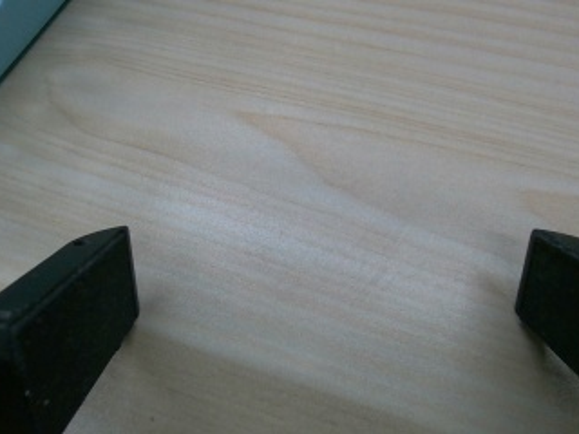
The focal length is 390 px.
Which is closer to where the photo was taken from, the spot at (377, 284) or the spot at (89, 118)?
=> The spot at (377, 284) sits closer.
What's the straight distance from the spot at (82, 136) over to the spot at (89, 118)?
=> They're about 0.7cm apart.
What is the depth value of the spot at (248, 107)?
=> It's 13.1cm away.
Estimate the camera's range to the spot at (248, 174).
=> The spot at (248, 174) sits about 11.9cm away.
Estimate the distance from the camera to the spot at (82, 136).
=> 12.6cm or so.
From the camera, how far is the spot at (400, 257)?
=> 10.6cm.
